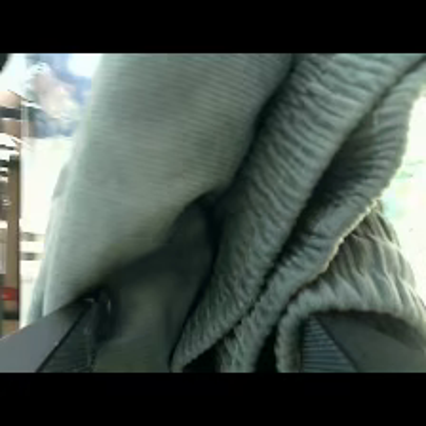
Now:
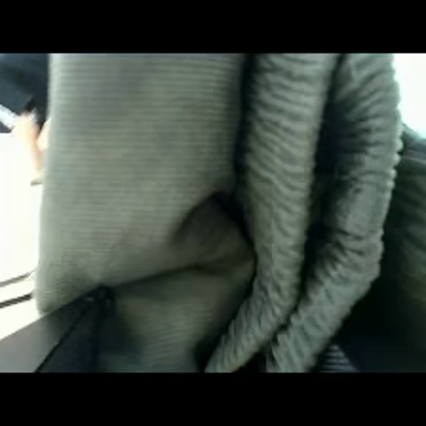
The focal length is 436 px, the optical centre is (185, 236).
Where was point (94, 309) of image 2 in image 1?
on the gripper
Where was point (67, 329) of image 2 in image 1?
on the gripper
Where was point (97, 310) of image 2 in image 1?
on the gripper
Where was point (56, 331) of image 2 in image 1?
on the gripper
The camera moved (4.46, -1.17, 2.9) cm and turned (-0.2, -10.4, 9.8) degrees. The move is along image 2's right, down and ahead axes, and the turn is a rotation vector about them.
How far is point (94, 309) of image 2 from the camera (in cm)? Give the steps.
Same point in image 1: it moves with the camera, so can't triangulate
Estimated depth ≈ 14.7 cm
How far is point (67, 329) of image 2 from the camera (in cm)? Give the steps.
Same point in image 1: it moves with the camera, so can't triangulate
Estimated depth ≈ 12.8 cm
